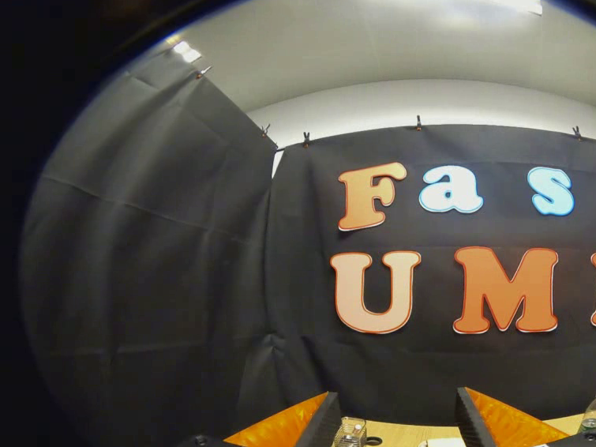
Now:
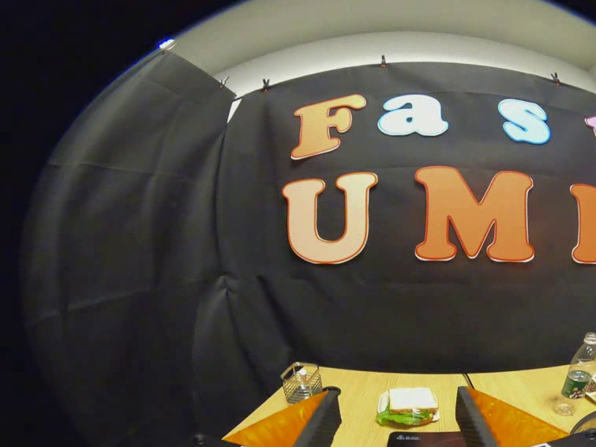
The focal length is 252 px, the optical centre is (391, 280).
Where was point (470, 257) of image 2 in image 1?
[501, 330]
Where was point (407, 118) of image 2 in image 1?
[446, 192]
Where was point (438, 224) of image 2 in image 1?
[474, 302]
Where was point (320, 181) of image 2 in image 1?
[367, 255]
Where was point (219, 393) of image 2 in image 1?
hidden
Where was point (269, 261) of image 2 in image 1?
[314, 321]
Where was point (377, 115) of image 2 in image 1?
[418, 188]
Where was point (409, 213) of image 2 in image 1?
[448, 291]
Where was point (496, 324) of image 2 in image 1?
[521, 385]
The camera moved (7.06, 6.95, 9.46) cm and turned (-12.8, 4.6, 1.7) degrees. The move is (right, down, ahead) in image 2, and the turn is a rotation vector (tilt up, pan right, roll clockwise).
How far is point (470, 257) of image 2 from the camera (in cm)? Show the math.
In image 1: (501, 330)
Lens distortion: too large to triangulate
Estimated depth ≈ 70.4 cm
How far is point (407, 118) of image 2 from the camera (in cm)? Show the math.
In image 1: (446, 192)
Lens distortion: too large to triangulate
Estimated depth ≈ 68.6 cm
